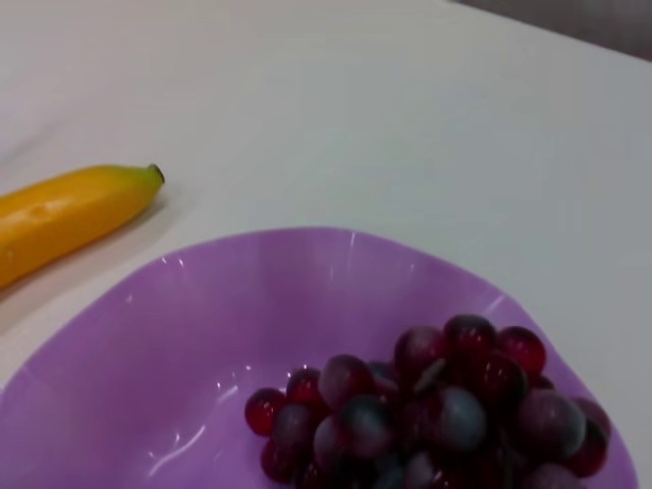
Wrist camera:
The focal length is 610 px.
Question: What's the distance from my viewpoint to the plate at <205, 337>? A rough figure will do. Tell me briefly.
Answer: About 267 millimetres from the camera.

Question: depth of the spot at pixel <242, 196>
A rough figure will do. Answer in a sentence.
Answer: It's about 380 millimetres away.

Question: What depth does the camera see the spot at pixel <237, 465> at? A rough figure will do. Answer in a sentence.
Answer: It's roughly 250 millimetres from the lens.

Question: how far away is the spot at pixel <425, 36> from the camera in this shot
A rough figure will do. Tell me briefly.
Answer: About 518 millimetres from the camera.

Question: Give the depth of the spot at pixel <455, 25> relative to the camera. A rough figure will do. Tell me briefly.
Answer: Somewhere near 527 millimetres.

